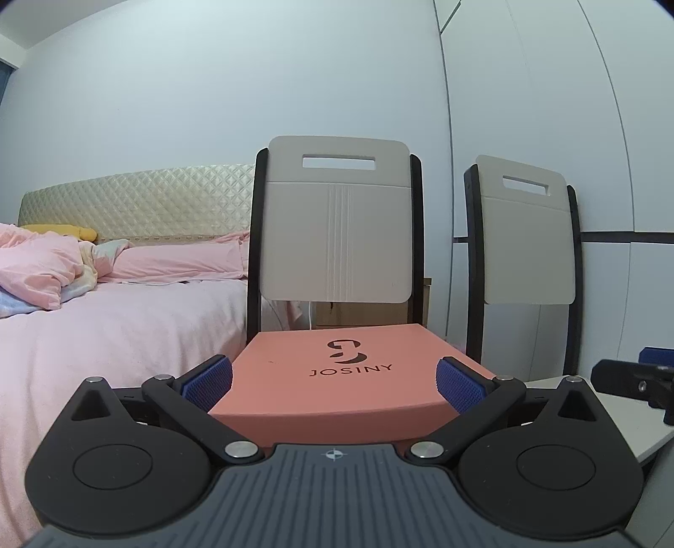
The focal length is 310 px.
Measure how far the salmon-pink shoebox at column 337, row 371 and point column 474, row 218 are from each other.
455 mm
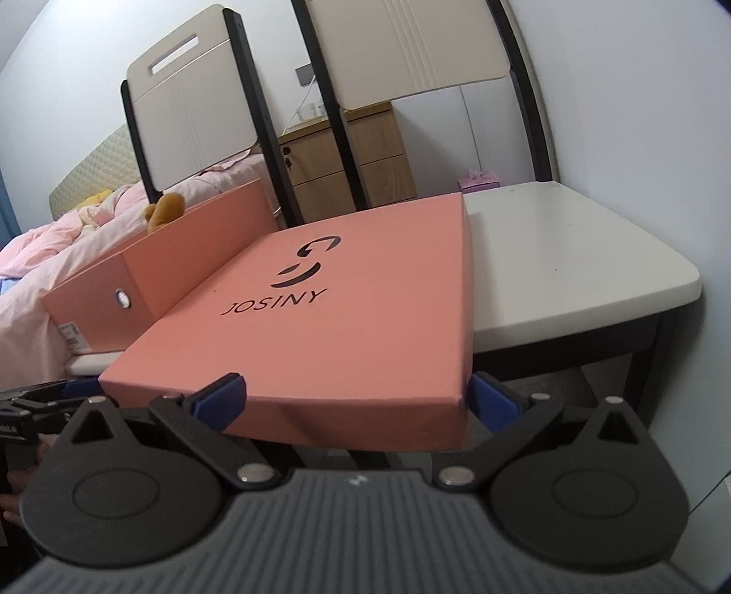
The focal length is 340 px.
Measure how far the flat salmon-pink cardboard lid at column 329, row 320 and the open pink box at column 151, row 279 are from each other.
239 mm
